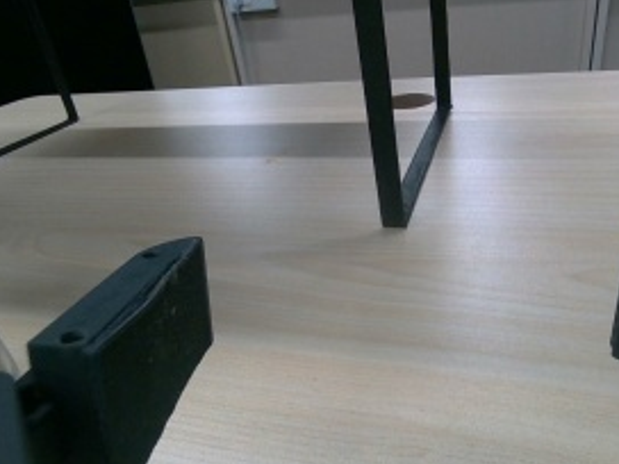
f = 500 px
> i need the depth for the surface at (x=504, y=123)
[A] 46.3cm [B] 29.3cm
A
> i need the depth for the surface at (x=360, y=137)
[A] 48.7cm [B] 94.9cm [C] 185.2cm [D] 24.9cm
A
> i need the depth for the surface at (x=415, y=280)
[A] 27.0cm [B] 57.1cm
A
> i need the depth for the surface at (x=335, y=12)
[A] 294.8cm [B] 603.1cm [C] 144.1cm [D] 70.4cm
C
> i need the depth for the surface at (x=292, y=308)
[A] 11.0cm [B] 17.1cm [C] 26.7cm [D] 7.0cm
C
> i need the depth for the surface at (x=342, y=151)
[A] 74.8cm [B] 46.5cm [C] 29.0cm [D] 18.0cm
B
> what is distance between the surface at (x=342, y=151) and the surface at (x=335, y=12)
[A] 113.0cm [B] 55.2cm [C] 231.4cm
A
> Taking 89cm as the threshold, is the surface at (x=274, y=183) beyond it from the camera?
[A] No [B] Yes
A
